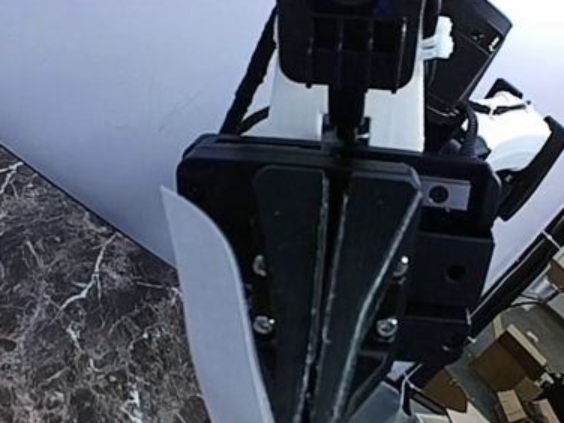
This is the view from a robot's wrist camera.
Let me know the depth of pixel (x=506, y=225). (in meters)
=> About 0.723 meters.
what depth is pixel (x=545, y=404) at
(in meters)
=> About 3.069 meters.
What is the distance between the camera and pixel (x=537, y=273)? (in meters)
=> About 0.719 meters.
